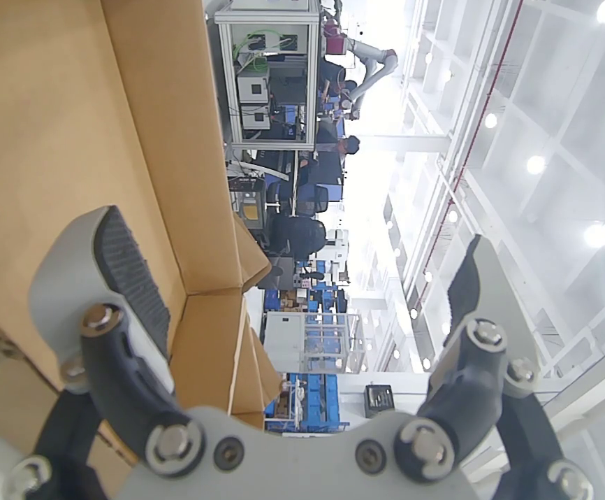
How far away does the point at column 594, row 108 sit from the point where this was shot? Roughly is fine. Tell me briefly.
229 centimeters, roughly.
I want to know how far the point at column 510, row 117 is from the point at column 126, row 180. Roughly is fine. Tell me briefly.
387 centimeters
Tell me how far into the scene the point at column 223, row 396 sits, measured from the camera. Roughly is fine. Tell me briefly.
31 centimeters or so.
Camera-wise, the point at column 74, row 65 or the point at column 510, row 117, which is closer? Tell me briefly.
Pretty sure it's the point at column 74, row 65.
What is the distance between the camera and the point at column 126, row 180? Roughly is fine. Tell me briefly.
Roughly 24 centimeters.
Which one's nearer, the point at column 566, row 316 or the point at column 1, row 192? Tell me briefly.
The point at column 1, row 192, by the look of it.
